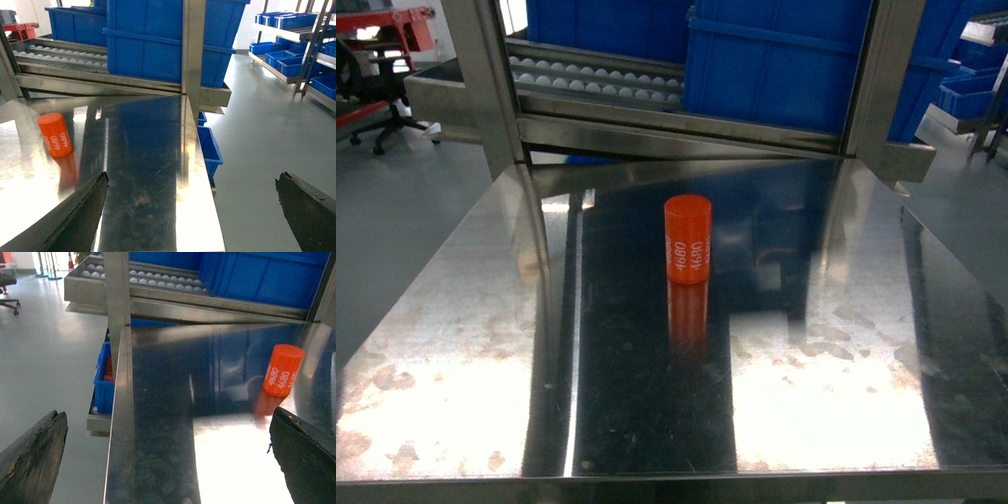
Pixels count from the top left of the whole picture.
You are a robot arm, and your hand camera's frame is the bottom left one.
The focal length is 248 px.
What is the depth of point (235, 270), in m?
0.77
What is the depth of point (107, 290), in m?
0.67
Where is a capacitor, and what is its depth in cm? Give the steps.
Location: (282, 370)
Endpoints: (274, 396), (291, 345)
Apparent size = √((291 - 274)² + (396 - 345)²) = 54 px
Physical size ≈ 9.5 cm
Distance from the camera = focal length · physical size / apparent size = 248 · 9.5 / 54 = 43.6 cm
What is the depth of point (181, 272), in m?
1.16
